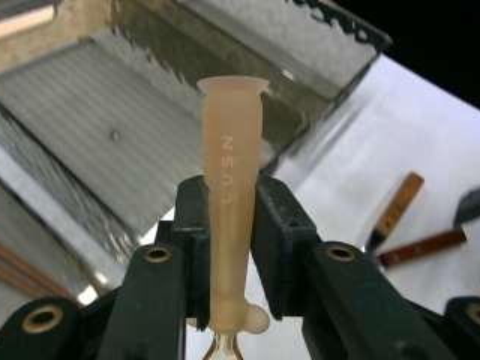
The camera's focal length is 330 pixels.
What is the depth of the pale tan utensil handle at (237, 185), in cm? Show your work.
Physical size ≈ 7.0 cm
Edge pixels: (232, 75), (244, 330)
Size in pixels = sqrt((244 - 232)^2 + (330 - 75)^2) = 255 px
Depth = focal length * physical size / size in pixels = 330 * 7.0 / 255 = 9.1 cm
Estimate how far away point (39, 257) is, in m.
0.221
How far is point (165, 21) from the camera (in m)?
0.276
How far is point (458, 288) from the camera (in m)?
0.274
